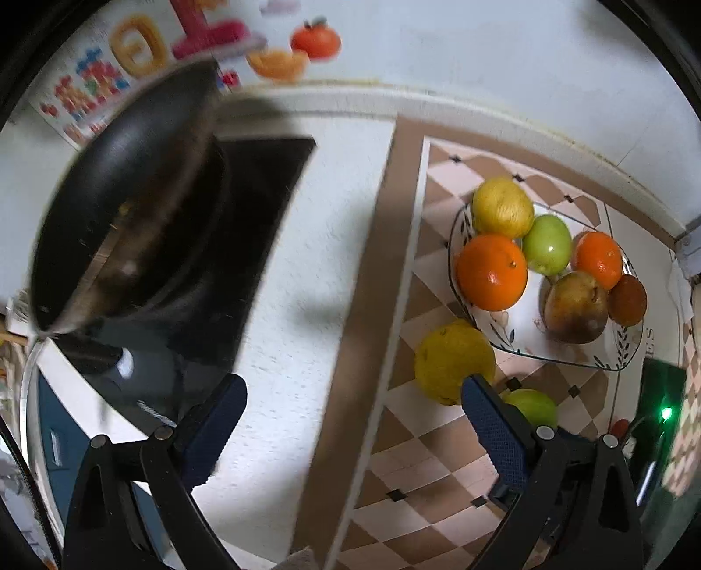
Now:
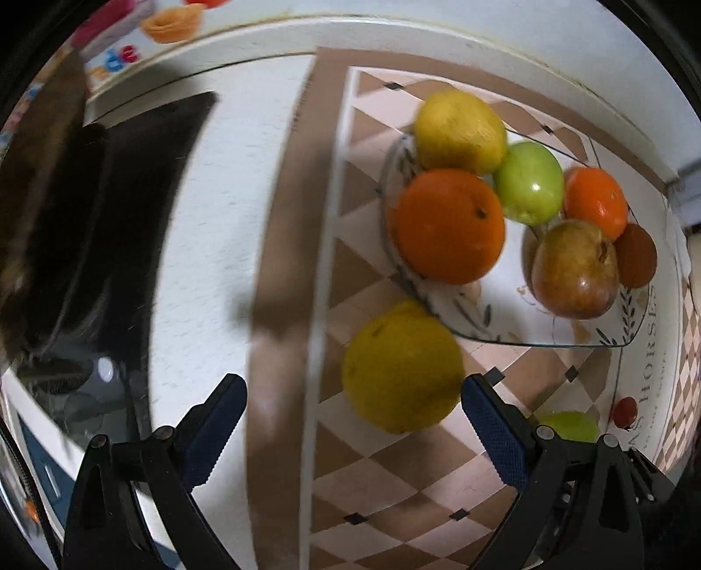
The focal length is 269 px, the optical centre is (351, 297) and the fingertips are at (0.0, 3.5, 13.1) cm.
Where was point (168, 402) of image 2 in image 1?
[258, 382]
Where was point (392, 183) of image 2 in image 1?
[455, 239]
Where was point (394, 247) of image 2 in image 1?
[455, 283]
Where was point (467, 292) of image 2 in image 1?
[499, 319]
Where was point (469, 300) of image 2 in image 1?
[500, 324]
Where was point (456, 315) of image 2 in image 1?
[492, 333]
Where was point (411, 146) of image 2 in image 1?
[469, 213]
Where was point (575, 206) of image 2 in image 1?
[580, 262]
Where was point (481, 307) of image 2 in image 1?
[508, 330]
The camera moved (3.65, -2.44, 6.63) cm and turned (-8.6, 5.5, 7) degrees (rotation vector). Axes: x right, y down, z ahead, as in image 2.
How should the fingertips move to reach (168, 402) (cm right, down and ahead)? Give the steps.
Match in image 1: (258, 382)
Lens distortion: too large to triangulate
Depth ≈ 16.0 cm
Right of the camera ≈ -14.1 cm
Down from the camera ≈ 8.1 cm
From the fingertips = (right, down, depth) − fingertips = (-14.1, 8.1, 16.0) − (0.0, 3.5, 13.1) = (-14.1, 4.6, 2.9) cm
Between the fingers? no
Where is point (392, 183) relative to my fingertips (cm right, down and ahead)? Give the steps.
Match in image 1: (455, 239)
Lens distortion: too large to triangulate
Depth ≈ 14.6 cm
Right of the camera ≈ 2.4 cm
Down from the camera ≈ -6.6 cm
From the fingertips = (right, down, depth) − fingertips = (2.4, -6.6, 14.6) − (0.0, 3.5, 13.1) = (2.4, -10.1, 1.5) cm
Between the fingers? no
